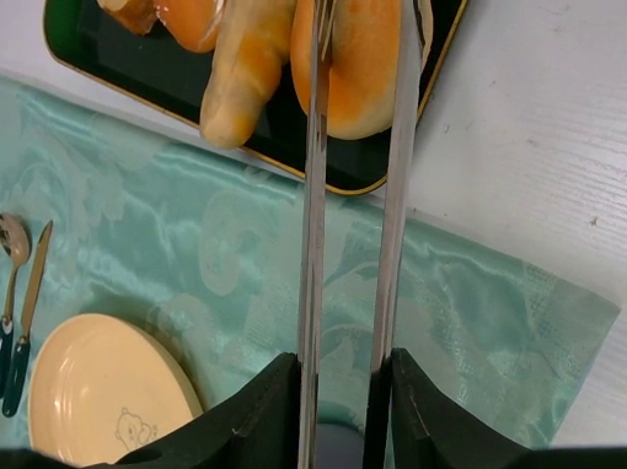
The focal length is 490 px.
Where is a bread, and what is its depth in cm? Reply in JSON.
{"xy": [253, 42], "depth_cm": 23.5}
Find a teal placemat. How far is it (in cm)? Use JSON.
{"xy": [177, 238], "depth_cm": 33.4}
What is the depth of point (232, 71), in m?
0.239
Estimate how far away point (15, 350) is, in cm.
43.8
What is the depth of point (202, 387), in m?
0.331
